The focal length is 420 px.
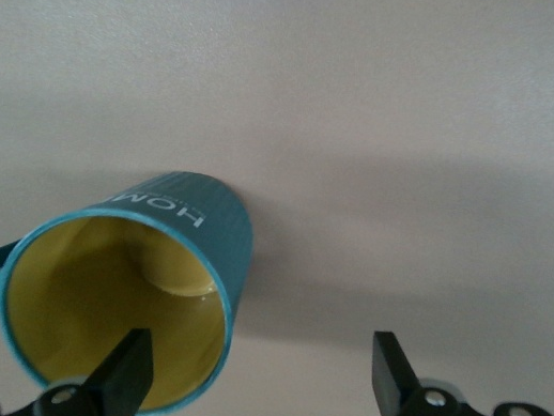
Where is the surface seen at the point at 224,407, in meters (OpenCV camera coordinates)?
(-0.033, 0.125, 0.264)

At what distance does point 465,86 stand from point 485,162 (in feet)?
0.14

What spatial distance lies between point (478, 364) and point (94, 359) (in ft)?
0.69

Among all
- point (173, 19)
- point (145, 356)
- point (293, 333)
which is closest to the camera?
point (145, 356)

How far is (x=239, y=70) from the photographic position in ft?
0.69

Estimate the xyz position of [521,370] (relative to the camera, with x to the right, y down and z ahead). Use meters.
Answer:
(0.148, 0.098, 0.246)

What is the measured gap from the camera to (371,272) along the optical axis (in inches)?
9.26

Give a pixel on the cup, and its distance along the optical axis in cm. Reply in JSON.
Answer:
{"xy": [132, 289], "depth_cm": 22.7}

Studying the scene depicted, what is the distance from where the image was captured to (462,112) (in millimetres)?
210

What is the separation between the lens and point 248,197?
0.749ft

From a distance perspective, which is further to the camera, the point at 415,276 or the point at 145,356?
the point at 415,276

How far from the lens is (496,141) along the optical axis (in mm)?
213

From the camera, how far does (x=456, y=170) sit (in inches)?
8.58

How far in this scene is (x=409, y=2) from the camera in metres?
0.20

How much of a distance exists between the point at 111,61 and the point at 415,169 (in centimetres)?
16.9

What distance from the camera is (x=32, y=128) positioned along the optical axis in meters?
0.23

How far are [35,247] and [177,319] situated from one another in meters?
0.09
